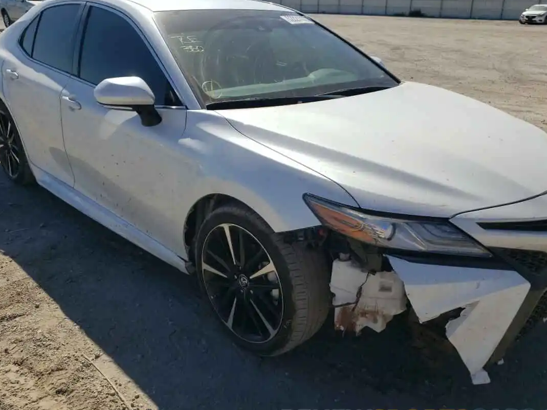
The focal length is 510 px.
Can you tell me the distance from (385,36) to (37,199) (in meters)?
18.7

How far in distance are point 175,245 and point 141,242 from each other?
1.03ft

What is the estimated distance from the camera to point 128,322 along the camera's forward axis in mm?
2914

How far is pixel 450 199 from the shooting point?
203cm

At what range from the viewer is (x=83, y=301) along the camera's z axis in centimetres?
309

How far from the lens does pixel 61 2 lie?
388 centimetres

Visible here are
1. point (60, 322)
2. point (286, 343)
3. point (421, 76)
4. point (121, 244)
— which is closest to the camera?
point (286, 343)

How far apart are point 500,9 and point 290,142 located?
45.7 metres

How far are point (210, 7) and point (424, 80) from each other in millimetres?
7881

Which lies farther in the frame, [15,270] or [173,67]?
[15,270]

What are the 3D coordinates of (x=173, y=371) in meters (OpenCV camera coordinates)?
(-0.49, 0.82, 2.55)

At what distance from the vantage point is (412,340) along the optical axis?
8.85 ft

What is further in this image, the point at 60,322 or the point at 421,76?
the point at 421,76

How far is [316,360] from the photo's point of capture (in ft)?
8.57

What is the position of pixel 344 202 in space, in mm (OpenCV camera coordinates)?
(286, -11, 2056)

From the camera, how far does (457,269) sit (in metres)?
1.95

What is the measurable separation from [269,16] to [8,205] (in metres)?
2.63

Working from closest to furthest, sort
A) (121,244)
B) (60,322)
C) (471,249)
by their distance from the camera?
(471,249), (60,322), (121,244)

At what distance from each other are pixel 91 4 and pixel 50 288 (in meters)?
1.89

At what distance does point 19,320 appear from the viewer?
2.92m

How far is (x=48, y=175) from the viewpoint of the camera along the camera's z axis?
13.0 feet

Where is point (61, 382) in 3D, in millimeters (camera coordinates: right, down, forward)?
(-1005, 842, 2486)

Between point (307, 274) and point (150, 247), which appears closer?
point (307, 274)
